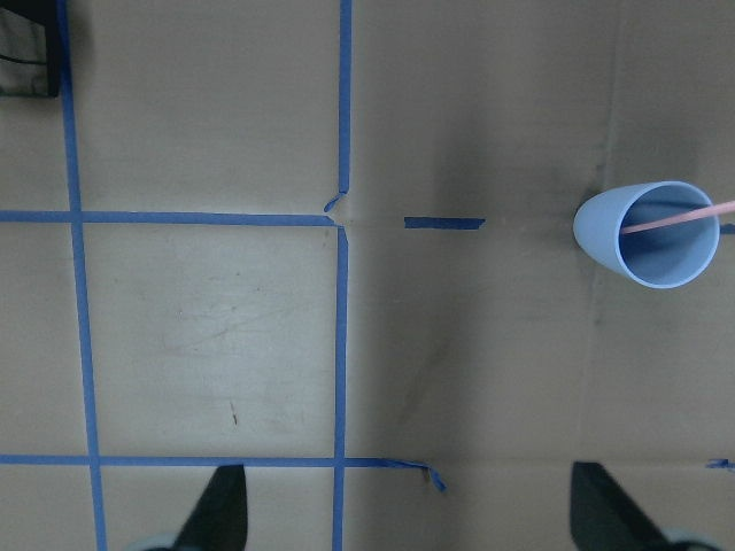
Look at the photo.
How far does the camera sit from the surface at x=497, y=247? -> Roughly 0.49 m from the viewpoint.
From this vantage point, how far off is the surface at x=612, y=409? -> Roughly 0.53 m from the viewpoint.
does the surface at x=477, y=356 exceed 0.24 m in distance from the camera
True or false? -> true
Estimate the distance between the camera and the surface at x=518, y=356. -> I'd say 0.51 m.
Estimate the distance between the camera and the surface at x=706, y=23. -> The surface at x=706, y=23 sits about 0.46 m away.
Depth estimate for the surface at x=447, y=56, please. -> 0.46 m.
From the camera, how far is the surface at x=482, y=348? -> It's roughly 0.51 m from the lens.
